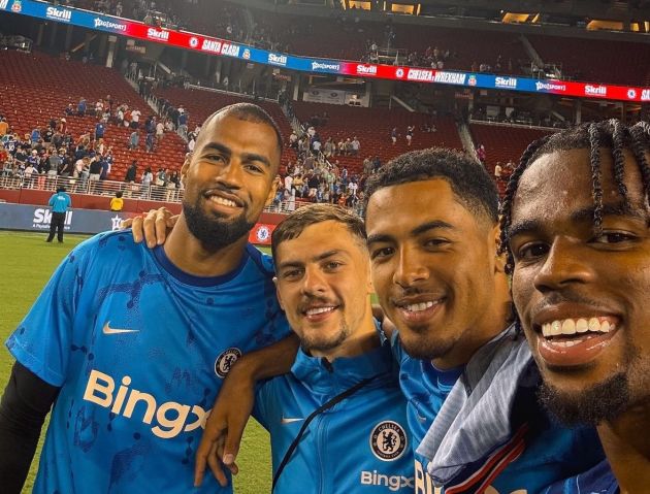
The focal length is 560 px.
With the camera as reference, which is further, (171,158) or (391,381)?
(171,158)

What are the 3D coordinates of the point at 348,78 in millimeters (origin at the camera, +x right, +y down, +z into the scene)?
(1481, -10731, 35906)

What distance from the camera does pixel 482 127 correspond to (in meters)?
34.4

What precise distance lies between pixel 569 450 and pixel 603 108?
39.2m

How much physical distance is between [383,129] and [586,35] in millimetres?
15429

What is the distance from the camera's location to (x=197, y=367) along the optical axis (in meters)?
2.29

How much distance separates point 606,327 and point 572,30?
41.0 meters

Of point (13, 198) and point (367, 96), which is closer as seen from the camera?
point (13, 198)

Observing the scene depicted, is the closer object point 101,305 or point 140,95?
point 101,305

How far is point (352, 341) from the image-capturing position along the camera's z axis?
2.28 metres

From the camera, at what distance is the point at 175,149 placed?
82.9 feet

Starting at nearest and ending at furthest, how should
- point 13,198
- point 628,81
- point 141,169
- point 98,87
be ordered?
point 13,198, point 141,169, point 98,87, point 628,81

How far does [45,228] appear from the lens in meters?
16.8

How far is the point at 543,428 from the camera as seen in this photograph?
5.18 feet

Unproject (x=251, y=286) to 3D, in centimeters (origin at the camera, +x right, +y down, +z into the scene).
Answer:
(-32, 17, 246)

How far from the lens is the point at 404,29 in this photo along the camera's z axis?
3788 cm

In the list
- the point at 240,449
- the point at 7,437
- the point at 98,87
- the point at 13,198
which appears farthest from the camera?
the point at 98,87

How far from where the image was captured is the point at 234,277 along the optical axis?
2.44 metres

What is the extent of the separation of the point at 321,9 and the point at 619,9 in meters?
19.3

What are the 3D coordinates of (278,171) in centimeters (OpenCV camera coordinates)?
(-22, -35, 259)

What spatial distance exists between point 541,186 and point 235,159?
138 centimetres

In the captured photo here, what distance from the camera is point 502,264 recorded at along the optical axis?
212 centimetres

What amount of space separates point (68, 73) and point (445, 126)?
21.1 meters
